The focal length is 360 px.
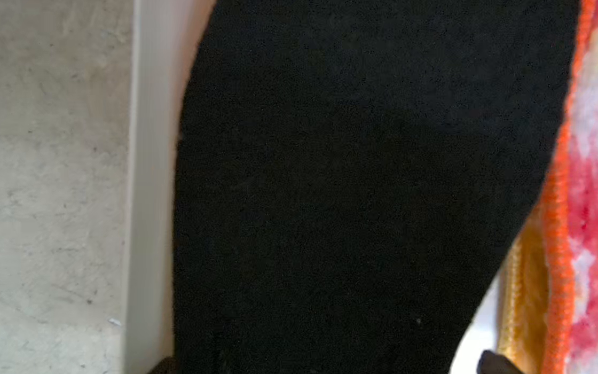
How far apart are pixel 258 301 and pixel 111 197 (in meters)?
0.062

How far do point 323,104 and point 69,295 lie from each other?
10.6 cm

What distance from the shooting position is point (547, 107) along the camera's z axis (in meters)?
0.073

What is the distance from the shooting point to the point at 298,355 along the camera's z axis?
93 millimetres

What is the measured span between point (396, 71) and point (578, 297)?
0.079m

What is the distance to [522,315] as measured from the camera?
0.103 meters

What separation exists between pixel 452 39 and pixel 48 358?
0.508ft

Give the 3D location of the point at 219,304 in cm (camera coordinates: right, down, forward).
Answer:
(-1.9, 2.7, 9.1)

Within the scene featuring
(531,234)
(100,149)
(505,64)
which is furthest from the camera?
(100,149)

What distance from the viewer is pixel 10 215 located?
12.4 cm

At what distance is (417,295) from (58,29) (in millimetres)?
122

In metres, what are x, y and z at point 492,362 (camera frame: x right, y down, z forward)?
(0.049, 0.042, 0.088)

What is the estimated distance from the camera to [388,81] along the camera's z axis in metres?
0.075

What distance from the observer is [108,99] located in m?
0.115

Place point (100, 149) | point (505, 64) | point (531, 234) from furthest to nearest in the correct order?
1. point (100, 149)
2. point (531, 234)
3. point (505, 64)

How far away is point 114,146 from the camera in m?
0.118

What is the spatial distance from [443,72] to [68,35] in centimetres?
10.7

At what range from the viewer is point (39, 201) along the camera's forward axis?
122 millimetres

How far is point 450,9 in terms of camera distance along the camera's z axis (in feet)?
0.232

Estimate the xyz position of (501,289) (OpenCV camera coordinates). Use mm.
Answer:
(67, 32, 113)

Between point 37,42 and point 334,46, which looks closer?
point 334,46

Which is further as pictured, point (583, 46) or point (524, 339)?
point (524, 339)
